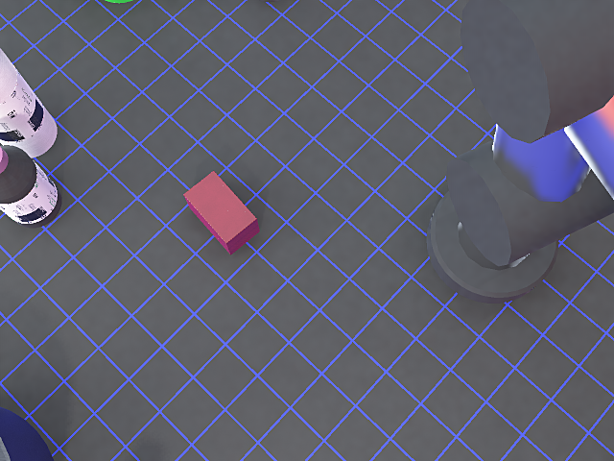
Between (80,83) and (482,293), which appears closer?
(482,293)

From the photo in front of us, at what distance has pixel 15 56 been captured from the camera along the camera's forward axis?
33.03 inches

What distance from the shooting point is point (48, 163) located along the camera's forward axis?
0.797 metres

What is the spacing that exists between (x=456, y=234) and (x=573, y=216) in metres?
0.171

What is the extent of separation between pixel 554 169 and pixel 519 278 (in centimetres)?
21.7

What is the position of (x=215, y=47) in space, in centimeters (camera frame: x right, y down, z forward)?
(-10.6, -21.1, 84.0)

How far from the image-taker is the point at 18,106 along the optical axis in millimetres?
714

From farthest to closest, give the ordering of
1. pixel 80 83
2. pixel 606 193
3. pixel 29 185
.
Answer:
pixel 80 83
pixel 29 185
pixel 606 193

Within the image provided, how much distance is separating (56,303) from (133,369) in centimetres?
10.8

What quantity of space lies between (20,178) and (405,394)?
0.426 meters

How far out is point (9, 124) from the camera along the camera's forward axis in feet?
2.377

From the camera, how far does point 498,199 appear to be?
55.3 centimetres

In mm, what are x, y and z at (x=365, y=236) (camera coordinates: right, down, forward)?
(61, 7, 768)

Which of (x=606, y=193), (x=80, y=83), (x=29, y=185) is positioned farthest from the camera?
(x=80, y=83)

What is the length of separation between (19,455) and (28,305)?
179 mm

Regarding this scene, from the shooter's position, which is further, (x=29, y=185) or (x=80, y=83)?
(x=80, y=83)

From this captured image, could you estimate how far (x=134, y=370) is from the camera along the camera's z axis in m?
0.727

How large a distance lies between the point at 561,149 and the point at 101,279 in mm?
477

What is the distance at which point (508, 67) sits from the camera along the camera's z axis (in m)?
0.445

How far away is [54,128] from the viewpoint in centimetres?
79.9

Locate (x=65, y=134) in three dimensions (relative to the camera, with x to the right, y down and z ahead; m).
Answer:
(-0.268, -0.106, 0.807)

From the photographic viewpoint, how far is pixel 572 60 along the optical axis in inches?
16.18
